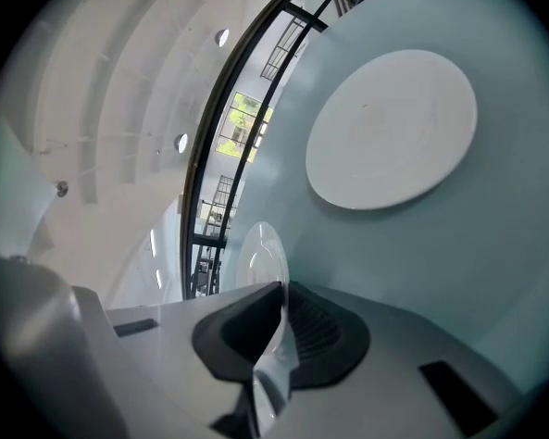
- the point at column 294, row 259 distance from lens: 6.4 inches.
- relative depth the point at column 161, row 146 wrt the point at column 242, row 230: 137.6 inches.
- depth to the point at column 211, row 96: 17.9 inches.
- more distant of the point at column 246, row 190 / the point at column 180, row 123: The point at column 180, row 123.
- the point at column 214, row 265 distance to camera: 37.2 inches.
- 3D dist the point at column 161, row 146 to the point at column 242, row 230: 232.1 inches.
